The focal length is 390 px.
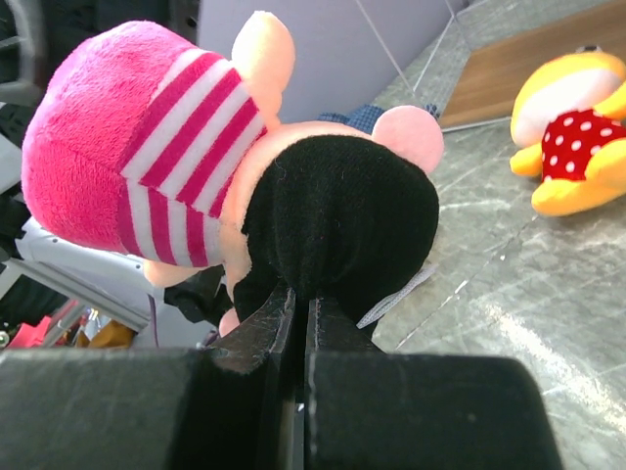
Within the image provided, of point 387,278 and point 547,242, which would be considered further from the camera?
point 547,242

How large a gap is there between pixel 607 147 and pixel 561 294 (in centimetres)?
13.2

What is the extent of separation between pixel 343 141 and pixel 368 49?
0.784 m

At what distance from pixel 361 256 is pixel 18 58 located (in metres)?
0.213

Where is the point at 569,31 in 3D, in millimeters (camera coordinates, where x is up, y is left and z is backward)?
(281, -348, -531)

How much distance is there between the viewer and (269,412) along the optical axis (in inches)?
2.22

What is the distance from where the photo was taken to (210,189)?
0.128 m

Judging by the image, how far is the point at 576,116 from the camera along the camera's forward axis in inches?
14.46

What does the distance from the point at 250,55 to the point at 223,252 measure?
0.070 m

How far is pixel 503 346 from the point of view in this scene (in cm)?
34.7

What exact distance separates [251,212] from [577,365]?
307mm

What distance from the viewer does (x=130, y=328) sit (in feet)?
2.834

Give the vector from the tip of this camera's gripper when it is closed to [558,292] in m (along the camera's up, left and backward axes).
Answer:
(-0.035, -0.221, -0.195)

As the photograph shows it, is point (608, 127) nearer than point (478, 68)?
Yes

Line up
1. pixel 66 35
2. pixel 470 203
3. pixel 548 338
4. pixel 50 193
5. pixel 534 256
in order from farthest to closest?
1. pixel 470 203
2. pixel 534 256
3. pixel 548 338
4. pixel 66 35
5. pixel 50 193

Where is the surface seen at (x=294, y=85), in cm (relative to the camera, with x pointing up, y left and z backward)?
(30.3, 5.3, -78.9)

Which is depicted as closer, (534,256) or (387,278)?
(387,278)

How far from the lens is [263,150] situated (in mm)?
128

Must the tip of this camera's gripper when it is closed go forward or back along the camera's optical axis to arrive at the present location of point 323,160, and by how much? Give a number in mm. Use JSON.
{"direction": "back", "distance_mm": 28}

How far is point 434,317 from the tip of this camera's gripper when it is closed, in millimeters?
299

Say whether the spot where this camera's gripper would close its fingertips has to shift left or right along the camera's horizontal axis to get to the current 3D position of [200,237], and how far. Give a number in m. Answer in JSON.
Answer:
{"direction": "left", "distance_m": 0.036}

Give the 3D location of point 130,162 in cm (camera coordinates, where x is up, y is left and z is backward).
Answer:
(2.2, 5.8, -11.8)

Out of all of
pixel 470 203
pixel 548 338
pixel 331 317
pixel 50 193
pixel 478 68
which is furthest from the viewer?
pixel 478 68

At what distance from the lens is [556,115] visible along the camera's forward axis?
38.6 cm

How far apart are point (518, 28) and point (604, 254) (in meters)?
0.474

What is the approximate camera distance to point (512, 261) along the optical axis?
1.284 feet

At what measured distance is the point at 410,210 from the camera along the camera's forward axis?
131mm
